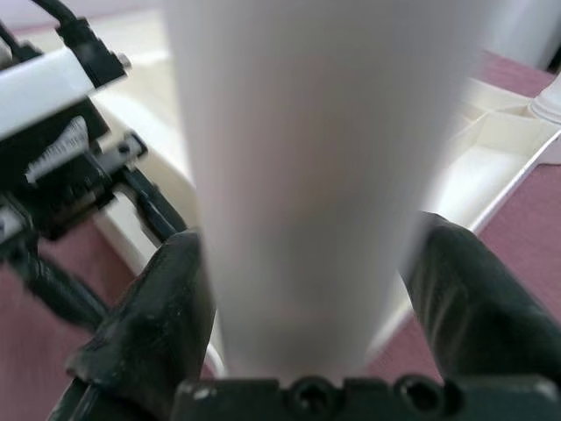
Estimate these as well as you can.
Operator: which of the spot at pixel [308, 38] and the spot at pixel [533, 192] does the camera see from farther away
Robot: The spot at pixel [533, 192].
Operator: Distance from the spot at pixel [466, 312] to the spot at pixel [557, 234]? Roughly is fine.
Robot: 10 inches.
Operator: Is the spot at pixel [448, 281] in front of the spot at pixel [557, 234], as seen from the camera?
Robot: Yes.
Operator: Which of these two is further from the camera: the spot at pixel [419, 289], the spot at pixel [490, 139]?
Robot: The spot at pixel [490, 139].
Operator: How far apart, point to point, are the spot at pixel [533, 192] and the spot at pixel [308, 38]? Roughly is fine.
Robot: 11 inches.
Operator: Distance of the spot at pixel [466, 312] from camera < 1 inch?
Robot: No.
